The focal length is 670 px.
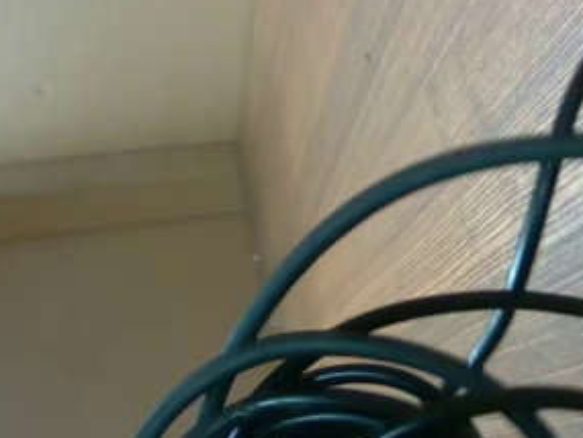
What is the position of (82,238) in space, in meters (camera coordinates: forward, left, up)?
(0.918, 0.285, -0.027)

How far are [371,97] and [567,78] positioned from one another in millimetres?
194

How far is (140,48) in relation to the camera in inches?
29.19

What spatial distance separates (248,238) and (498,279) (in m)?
0.669

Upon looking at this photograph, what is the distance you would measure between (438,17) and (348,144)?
0.539ft

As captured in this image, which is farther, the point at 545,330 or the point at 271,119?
the point at 271,119

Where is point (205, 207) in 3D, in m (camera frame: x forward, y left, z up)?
(0.945, 0.120, 0.016)

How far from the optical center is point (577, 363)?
9.33 inches

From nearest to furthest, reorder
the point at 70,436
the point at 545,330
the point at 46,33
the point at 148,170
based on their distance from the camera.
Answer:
the point at 545,330
the point at 46,33
the point at 70,436
the point at 148,170

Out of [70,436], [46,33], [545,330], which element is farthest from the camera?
[70,436]

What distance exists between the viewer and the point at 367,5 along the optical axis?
39.4cm

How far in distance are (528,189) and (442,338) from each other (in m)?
0.125

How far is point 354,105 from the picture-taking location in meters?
0.441

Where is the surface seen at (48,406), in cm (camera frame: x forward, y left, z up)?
(84.7, 30.8, -23.8)

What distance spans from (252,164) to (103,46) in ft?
0.777

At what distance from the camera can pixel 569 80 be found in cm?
22.0

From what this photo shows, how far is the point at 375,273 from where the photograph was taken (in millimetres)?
445

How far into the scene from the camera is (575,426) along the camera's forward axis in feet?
0.798

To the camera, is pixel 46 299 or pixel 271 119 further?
pixel 46 299

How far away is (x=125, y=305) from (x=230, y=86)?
321mm

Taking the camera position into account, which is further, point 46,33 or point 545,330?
point 46,33

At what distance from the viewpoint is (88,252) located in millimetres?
913

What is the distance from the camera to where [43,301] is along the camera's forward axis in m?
0.888
